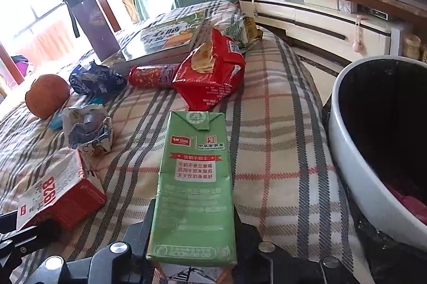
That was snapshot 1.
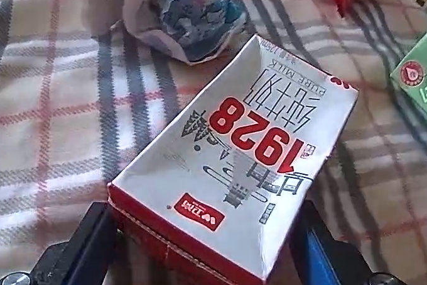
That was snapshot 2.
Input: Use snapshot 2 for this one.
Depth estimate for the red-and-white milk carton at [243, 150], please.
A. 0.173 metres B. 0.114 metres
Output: B
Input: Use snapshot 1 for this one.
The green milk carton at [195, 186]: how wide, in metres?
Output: 0.031 metres
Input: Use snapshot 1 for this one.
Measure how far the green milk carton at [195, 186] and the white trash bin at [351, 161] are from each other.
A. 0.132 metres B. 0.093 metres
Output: B
